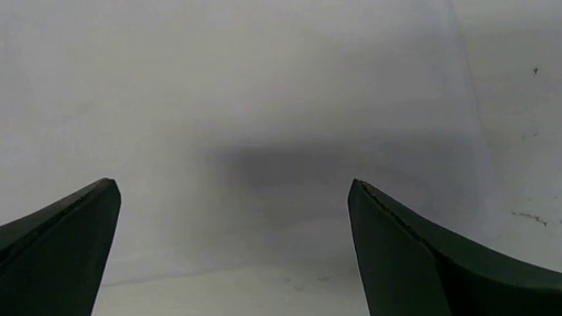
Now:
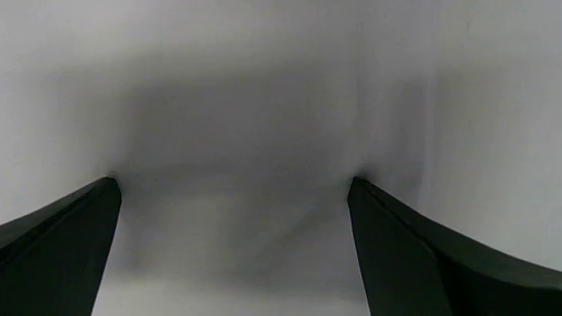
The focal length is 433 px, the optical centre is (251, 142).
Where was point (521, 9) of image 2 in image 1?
out of view
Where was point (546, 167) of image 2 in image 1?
out of view
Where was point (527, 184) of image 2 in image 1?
out of view
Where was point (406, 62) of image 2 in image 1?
out of view
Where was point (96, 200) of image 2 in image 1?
on the gripper
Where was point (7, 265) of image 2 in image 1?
on the gripper
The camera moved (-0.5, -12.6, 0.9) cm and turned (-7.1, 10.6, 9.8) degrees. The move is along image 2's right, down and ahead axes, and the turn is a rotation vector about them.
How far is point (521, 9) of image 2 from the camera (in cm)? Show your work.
Same point in image 1: out of view, so can't triangulate
Depth by eye: about 11.8 cm
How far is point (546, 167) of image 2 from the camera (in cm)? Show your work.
Same point in image 1: out of view, so can't triangulate
Depth by eye: about 14.3 cm
